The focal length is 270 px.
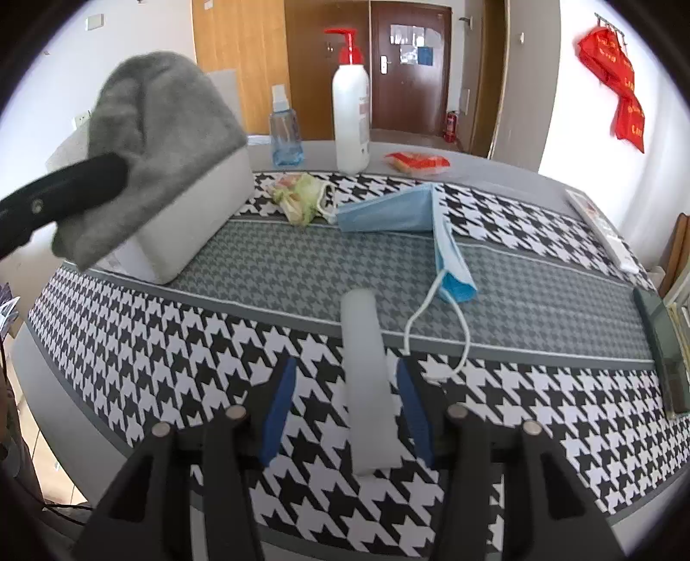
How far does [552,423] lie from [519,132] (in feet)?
5.40

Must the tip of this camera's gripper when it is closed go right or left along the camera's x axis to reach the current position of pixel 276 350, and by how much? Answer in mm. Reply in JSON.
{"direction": "left", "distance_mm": 43}

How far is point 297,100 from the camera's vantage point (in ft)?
3.69

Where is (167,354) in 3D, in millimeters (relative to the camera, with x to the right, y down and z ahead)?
(-124, 42, 150)

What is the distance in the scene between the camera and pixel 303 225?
0.24 m

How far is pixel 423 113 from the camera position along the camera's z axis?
2.86 metres

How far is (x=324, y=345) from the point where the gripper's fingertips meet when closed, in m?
0.03

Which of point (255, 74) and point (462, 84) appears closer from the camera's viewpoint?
point (255, 74)

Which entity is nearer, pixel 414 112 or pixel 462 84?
pixel 462 84

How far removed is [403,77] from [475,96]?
4.015 feet

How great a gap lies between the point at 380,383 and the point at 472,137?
2.84 m

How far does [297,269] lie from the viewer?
20.1 centimetres

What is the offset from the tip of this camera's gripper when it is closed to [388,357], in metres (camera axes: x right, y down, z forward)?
(0.024, 0.001, 0.019)

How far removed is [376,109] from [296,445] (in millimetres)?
3891

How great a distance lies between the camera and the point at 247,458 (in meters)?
0.06

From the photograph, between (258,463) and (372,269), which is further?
(372,269)

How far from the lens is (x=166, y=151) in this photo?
0.216 ft

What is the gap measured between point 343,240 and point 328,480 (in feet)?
0.59

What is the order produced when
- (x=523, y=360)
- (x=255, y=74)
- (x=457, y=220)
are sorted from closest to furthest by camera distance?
(x=523, y=360) → (x=457, y=220) → (x=255, y=74)

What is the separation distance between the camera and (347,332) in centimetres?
15.1

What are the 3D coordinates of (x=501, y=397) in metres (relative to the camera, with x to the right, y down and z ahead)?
(0.090, 0.060, 0.125)

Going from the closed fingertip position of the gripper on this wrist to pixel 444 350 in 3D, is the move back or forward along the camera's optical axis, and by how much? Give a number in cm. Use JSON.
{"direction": "forward", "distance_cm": 2.0}

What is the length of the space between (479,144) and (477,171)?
2458 millimetres

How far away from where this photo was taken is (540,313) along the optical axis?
0.531 feet

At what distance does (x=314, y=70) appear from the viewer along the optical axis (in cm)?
118.7

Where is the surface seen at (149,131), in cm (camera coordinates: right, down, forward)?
(-7.1, -5.9, 6.2)

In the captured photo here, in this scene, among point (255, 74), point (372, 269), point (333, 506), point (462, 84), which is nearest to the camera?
point (333, 506)
